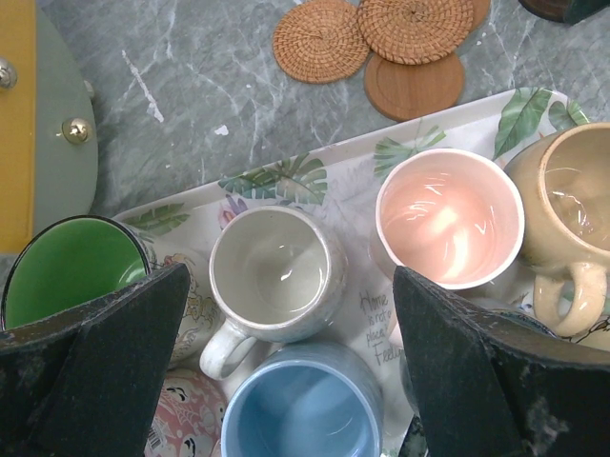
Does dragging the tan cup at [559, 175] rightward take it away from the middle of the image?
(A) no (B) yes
B
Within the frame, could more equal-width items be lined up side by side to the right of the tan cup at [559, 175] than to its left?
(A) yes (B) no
B
